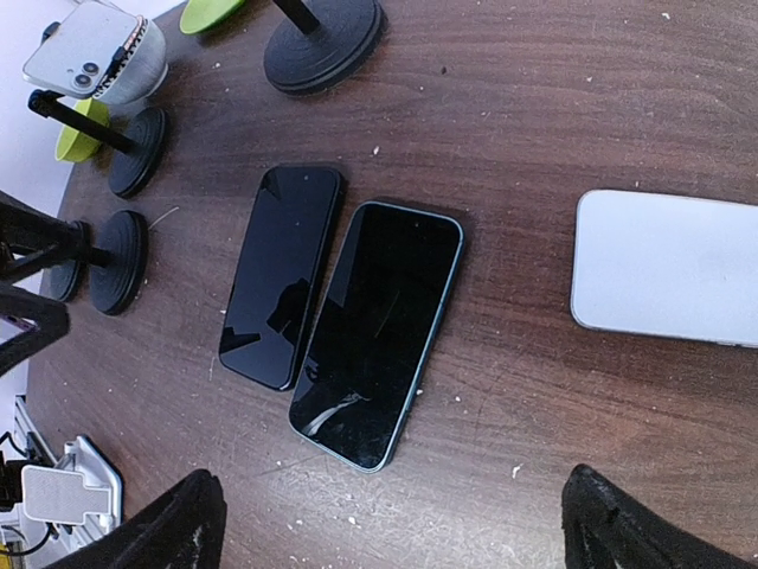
<question>Work out how far the black phone at pixel (283, 274) is from the camera's viewpoint. Use centimetres.</question>
<answer>25.4</answer>
<question>Along the gripper's pointing direction, how far is the fingertip plane from the teal-edged phone at pixel (379, 332)? Use centimetres.</question>
<answer>12.6</answer>
<question>Quick one: fingertip distance to the white slab at pixel (669, 268)? Use centimetres.</question>
<answer>16.4</answer>
<question>For this frame, decide whether the end effector is aligned with the black phone at pixel (283, 274) to within 5 cm.</question>
<answer>Nope.</answer>
<question>What's the horizontal offset of the teal-edged phone at pixel (379, 332) from the tool tip in this view? Use centimetres. Use signs: + is left.</question>
<answer>0.5</answer>
